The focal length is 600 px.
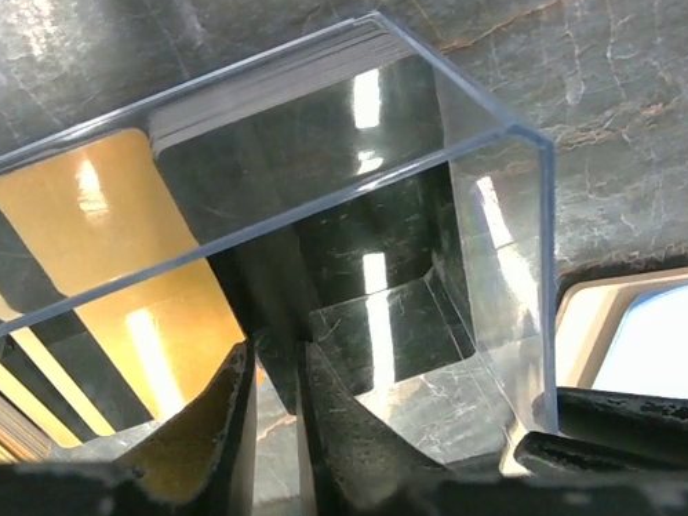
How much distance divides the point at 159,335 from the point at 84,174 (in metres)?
0.047

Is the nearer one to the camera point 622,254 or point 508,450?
point 622,254

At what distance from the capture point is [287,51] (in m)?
0.128

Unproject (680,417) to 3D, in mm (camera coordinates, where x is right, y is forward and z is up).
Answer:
(58, 108, -28)

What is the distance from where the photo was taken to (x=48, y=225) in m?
0.132

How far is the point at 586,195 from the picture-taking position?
0.174 m

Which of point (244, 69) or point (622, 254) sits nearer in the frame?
point (244, 69)

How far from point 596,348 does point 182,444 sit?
17.1 cm

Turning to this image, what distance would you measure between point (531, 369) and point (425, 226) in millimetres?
42

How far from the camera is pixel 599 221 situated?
0.181 meters

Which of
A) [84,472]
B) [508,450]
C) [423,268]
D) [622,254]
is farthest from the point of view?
[508,450]

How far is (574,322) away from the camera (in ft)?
0.663

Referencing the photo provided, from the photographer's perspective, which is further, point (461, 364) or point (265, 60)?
point (461, 364)

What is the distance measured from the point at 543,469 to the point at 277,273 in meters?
0.073

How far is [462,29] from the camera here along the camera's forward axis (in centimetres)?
13.6

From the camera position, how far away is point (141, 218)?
134 millimetres

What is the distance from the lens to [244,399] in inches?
4.11

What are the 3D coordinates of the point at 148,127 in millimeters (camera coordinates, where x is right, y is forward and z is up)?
(-43, 129, 29)

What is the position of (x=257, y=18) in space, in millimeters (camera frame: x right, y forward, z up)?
(-18, 123, 49)

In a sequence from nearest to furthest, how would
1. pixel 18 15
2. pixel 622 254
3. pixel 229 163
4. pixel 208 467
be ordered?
pixel 208 467 → pixel 18 15 → pixel 229 163 → pixel 622 254

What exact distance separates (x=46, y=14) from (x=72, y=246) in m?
0.050

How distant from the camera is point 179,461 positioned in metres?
0.074

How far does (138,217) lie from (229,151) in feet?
0.086
